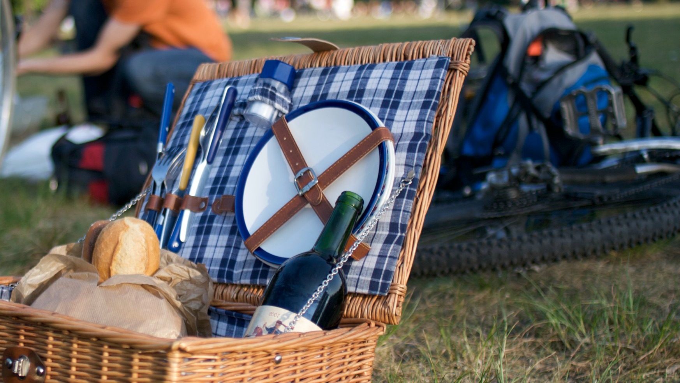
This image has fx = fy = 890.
Not the length, the width: how wide is the basket lid at <405, 151>?
Answer:
~436 mm
Not the length, the width: how wide is the blue-rimmed plate at <319, 154>?
Answer:
~242 mm
Not the length, the width: how wide is the blue checkered cloth at <351, 83>?
Answer:
~340 mm
